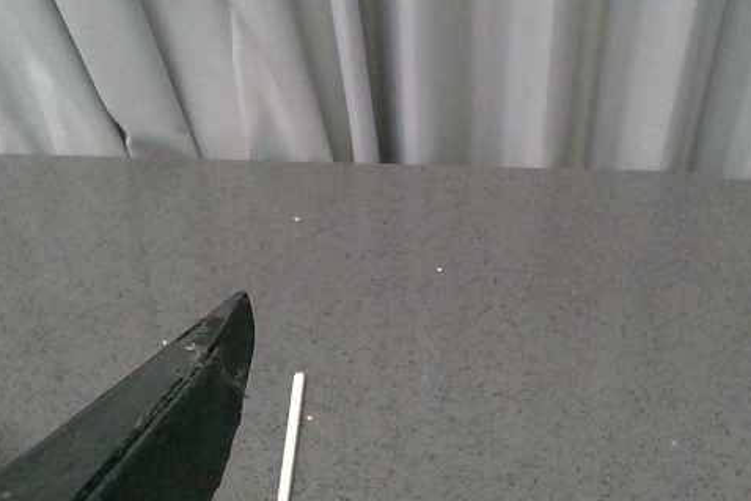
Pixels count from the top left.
The stick lies roughly 15.1in from the fingertips.
